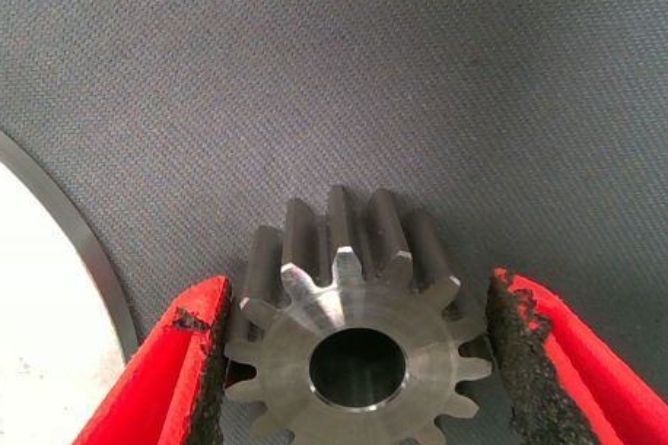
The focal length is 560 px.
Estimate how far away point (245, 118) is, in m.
0.10
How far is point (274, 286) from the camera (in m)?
0.09
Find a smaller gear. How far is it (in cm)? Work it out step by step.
Location: (355, 359)
Endpoints: (240, 295), (490, 369)
Span in pixels = √((490 − 240)² + (369 − 295)²) = 261 px
Real span ≈ 3.9 cm
Distance from the camera = focal length × real span / span in pixels = 560 × 3.9 / 261 = 8.4 cm
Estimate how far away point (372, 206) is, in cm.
9.6
